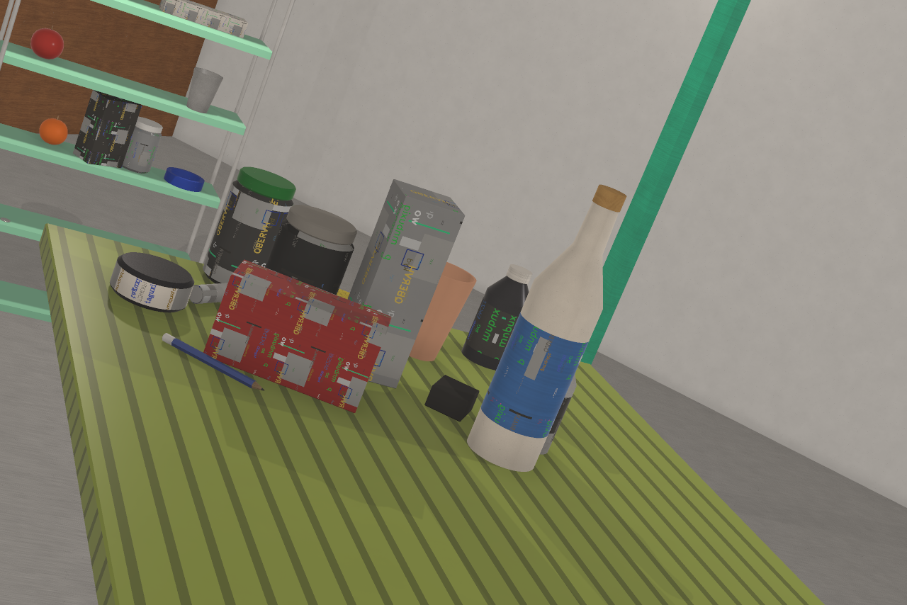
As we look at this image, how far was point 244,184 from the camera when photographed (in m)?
1.587

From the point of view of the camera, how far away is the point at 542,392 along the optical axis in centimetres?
139.3

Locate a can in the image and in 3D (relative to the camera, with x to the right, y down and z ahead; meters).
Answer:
(151,282), at (-0.315, -0.021, 1.441)

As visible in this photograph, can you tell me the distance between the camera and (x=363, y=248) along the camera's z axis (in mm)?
5057

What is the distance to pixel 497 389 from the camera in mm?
1410

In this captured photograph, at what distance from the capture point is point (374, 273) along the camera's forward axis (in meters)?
1.466

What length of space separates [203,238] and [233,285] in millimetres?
3096

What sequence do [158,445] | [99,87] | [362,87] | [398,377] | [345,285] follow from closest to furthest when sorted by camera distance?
1. [158,445]
2. [398,377]
3. [99,87]
4. [345,285]
5. [362,87]

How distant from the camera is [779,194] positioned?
15.200 ft

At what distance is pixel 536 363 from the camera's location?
54.52 inches

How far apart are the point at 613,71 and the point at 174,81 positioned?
69.27 inches

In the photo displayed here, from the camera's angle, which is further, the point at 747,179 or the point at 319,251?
the point at 747,179

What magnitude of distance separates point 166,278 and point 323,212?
0.609ft

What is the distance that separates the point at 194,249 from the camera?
4258 mm

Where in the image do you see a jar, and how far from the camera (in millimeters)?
[249, 222], 1589 millimeters

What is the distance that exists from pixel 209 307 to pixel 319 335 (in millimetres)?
207

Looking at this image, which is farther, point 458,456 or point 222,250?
point 222,250

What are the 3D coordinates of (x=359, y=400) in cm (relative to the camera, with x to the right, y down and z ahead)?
(-9.5, 9.9, 139.5)

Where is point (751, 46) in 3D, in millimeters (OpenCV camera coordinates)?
(998, -858, 4622)
